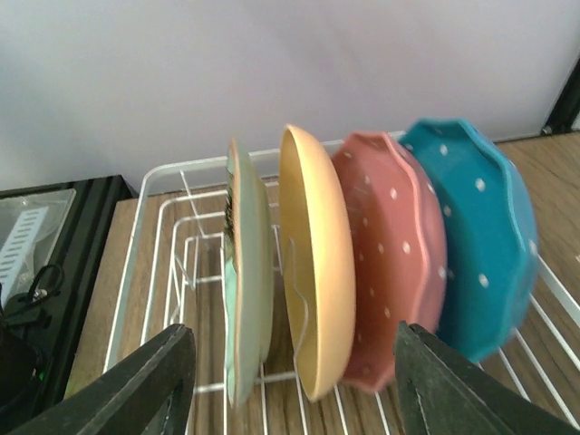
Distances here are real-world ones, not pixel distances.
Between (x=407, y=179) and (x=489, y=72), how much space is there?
42.2 cm

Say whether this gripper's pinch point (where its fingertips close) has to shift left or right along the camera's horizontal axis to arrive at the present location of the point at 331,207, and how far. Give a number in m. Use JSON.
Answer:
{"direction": "right", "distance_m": 0.021}

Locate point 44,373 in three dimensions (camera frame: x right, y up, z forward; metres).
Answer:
(-0.225, -0.145, 0.324)

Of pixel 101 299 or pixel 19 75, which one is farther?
pixel 19 75

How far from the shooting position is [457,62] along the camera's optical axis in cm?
50.2

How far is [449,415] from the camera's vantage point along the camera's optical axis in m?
0.070

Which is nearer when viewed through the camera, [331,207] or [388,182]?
[331,207]

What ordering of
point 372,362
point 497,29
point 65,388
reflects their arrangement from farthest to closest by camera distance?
point 497,29 > point 65,388 > point 372,362

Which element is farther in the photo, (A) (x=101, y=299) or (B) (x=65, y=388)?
(A) (x=101, y=299)

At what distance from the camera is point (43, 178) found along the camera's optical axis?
0.534 meters

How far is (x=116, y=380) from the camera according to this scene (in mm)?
64

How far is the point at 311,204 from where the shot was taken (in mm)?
185

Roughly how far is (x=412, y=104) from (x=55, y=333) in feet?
1.798

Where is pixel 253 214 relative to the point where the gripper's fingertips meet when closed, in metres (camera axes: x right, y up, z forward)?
(-0.021, 0.036, 0.100)

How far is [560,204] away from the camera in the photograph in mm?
437

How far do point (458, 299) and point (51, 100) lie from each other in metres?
0.517

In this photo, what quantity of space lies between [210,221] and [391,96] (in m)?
0.322

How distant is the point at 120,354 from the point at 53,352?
0.209 feet

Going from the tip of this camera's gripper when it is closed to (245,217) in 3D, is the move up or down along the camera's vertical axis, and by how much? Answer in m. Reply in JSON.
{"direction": "up", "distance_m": 0.034}

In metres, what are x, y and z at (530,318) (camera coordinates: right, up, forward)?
(0.234, -0.097, 0.337)

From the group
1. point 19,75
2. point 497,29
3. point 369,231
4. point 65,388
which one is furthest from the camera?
point 497,29

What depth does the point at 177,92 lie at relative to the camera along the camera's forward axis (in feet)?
1.537

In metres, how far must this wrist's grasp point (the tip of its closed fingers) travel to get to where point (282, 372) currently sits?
0.245

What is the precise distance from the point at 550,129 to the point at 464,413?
70.7cm

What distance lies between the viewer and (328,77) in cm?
48.6

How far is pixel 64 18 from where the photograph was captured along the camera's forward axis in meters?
0.392

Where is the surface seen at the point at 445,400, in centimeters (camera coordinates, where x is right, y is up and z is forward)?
(3.2, -3.7, 7.1)
